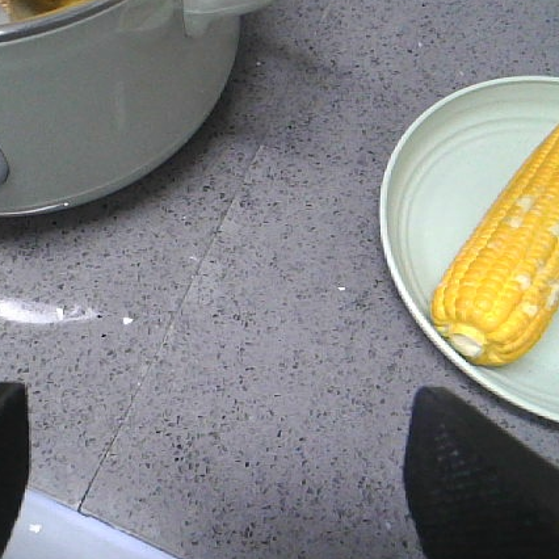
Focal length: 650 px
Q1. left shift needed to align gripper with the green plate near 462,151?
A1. No

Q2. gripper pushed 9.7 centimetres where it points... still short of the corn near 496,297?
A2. Yes

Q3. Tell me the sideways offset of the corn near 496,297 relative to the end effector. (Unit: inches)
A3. Right 5 inches

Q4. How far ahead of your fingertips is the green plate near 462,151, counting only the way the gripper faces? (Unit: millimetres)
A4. About 258 millimetres

